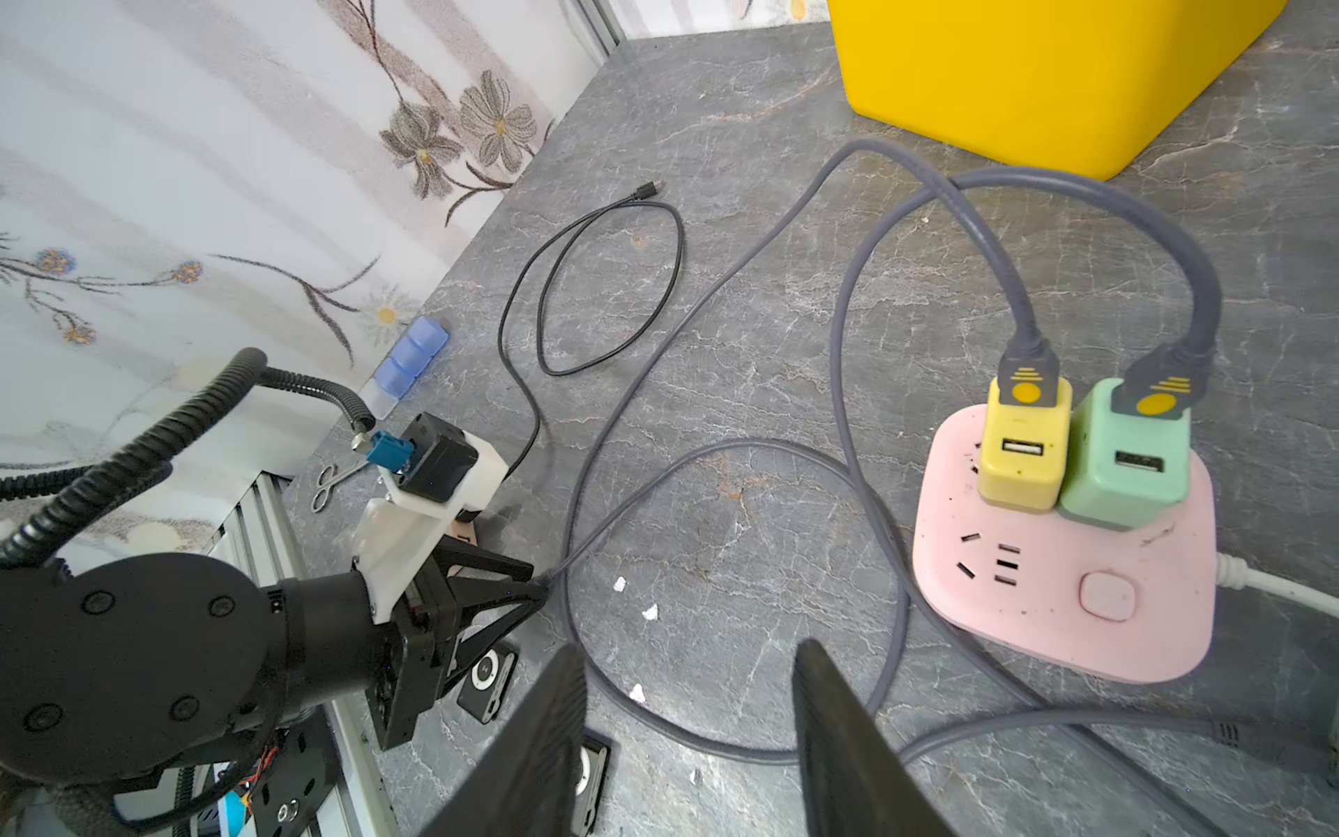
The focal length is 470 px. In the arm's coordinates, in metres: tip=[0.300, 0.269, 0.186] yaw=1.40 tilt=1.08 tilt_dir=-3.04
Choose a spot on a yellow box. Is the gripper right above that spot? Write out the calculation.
Yellow box: pixel (1034, 82)
Spot straight below the gripper: (844, 699)
Gap right in the image ≈ 0.156 m
Gap up in the image ≈ 0.264 m
Image right, in the arm's axes = (cos(yaw), sin(yaw)) = (cos(1.40), sin(1.40)) = (0.170, 0.985)
Image up, in the arm's axes = (-sin(yaw), cos(yaw)) = (-0.985, 0.170)
Move = gap right × image right + gap up × image up = 0.156 × (0.170, 0.985) + 0.264 × (-0.985, 0.170) = (-0.234, 0.199) m
New position = tip + move = (0.300, 0.269) + (-0.234, 0.199) = (0.066, 0.468) m
Distance to move = √((-0.234)² + 0.199²) = 0.307 m
Lined up (within 0.02 m)? 0.307 ≥ 0.02, so no
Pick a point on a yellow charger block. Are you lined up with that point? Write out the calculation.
Yellow charger block: pixel (1025, 443)
Spot straight below the gripper: (844, 699)
Gap right in the image ≈ 0.091 m
Gap up in the image ≈ 0.074 m
Image right, in the arm's axes = (cos(yaw), sin(yaw)) = (cos(1.40), sin(1.40)) = (0.170, 0.985)
Image up, in the arm's axes = (-sin(yaw), cos(yaw)) = (-0.985, 0.170)
Move = gap right × image right + gap up × image up = 0.091 × (0.170, 0.985) + 0.074 × (-0.985, 0.170) = (-0.057, 0.102) m
New position = tip + move = (0.300, 0.269) + (-0.057, 0.102) = (0.243, 0.371) m
Distance to move = √((-0.057)² + 0.102²) = 0.117 m
Lined up (within 0.02 m)? 0.117 ≥ 0.02, so no
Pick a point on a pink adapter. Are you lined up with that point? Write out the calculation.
Pink adapter: pixel (1099, 600)
Spot straight below the gripper: (844, 699)
Gap right in the image ≈ 0.104 m
Gap up in the image ≈ 0.029 m
Image right, in the arm's axes = (cos(yaw), sin(yaw)) = (cos(1.40), sin(1.40)) = (0.170, 0.985)
Image up, in the arm's axes = (-sin(yaw), cos(yaw)) = (-0.985, 0.170)
Move = gap right × image right + gap up × image up = 0.104 × (0.170, 0.985) + 0.029 × (-0.985, 0.170) = (-0.011, 0.107) m
New position = tip + move = (0.300, 0.269) + (-0.011, 0.107) = (0.289, 0.376) m
Distance to move = √((-0.011)² + 0.107²) = 0.108 m
Lined up (within 0.02 m)? 0.108 ≥ 0.02, so no
